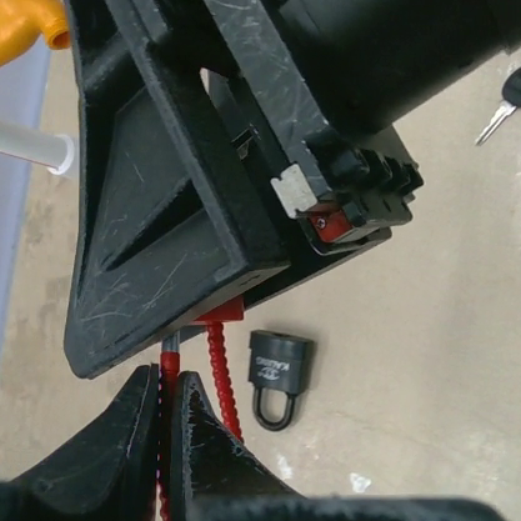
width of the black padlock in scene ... 5 cm.
